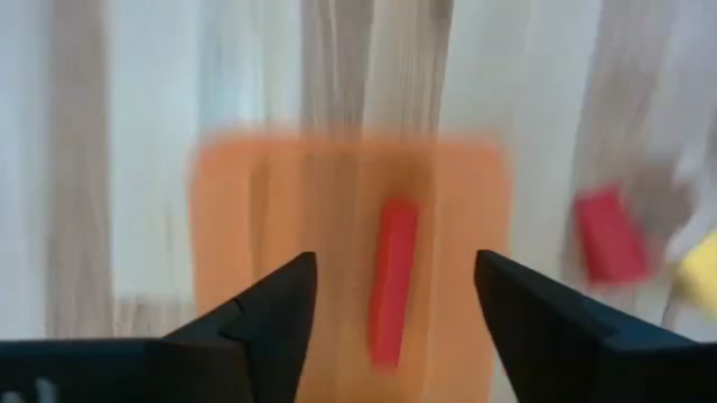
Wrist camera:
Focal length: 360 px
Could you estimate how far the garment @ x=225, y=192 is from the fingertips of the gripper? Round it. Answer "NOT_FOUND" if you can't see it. NOT_FOUND
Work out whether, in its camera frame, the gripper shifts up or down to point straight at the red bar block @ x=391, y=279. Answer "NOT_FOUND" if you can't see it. down
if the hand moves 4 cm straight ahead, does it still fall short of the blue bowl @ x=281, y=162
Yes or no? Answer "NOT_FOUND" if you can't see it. NOT_FOUND
